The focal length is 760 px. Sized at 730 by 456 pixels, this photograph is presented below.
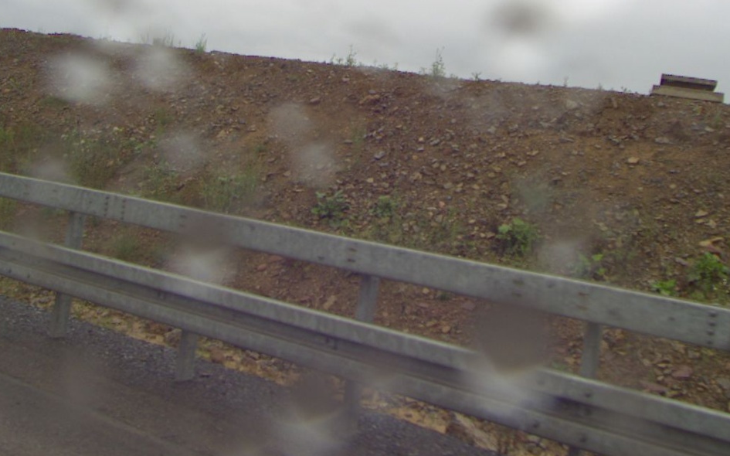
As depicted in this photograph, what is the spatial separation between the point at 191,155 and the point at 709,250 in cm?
876

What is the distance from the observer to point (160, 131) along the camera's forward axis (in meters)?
14.4

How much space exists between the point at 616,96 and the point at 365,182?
4646mm

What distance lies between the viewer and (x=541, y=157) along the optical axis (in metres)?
12.0

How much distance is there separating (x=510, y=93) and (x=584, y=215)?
399 centimetres

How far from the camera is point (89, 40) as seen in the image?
2103cm

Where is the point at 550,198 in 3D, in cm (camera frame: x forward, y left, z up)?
(1106, -268, 42)

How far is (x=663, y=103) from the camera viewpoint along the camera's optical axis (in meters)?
12.6

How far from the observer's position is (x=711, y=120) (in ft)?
39.6

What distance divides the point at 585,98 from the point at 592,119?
647mm

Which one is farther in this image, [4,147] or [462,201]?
[4,147]

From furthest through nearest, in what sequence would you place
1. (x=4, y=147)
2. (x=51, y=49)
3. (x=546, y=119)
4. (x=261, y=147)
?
(x=51, y=49) > (x=4, y=147) > (x=261, y=147) > (x=546, y=119)

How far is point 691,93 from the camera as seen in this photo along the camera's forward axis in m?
13.7

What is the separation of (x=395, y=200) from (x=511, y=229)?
6.69 ft

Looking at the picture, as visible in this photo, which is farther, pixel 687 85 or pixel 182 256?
pixel 687 85

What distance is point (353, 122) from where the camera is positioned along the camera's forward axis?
13.4 m

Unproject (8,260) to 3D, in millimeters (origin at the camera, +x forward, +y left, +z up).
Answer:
(5707, 2675, -232)

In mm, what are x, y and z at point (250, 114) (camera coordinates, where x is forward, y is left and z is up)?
(15294, 2311, 2198)

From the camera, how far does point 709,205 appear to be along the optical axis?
10.3 m

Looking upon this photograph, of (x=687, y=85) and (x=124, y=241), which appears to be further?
(x=687, y=85)

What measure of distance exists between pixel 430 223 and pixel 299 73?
6.85 metres

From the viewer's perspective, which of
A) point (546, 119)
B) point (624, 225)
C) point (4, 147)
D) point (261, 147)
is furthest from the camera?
point (4, 147)

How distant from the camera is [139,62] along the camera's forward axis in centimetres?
1869
